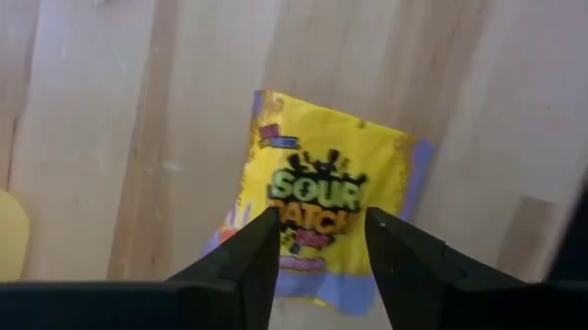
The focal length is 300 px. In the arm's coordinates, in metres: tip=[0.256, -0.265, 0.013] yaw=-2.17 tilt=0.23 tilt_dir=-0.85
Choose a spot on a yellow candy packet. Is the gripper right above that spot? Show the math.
Yellow candy packet: at (333, 165)
Where the gripper would land: (323, 217)
Error right in the image ~ 0.004 m
Error up in the image ~ 0.019 m
Image right, in the arm's axes = (cos(yaw), sin(yaw)) = (cos(-2.17), sin(-2.17)) = (-0.564, -0.826)
Image up, in the arm's axes = (-sin(yaw), cos(yaw)) = (0.826, -0.564)
Move = error right * image right + error up * image up = 0.004 * (-0.564, -0.826) + 0.019 * (0.826, -0.564) = (0.013, -0.014) m
New position = tip + move = (0.256, -0.265) + (0.013, -0.014) = (0.269, -0.279) m
Length of the move = sqrt(0.013**2 + (-0.014)**2) = 0.019 m
Lined up (within 0.02 m)? 0.019 < 0.02, so yes
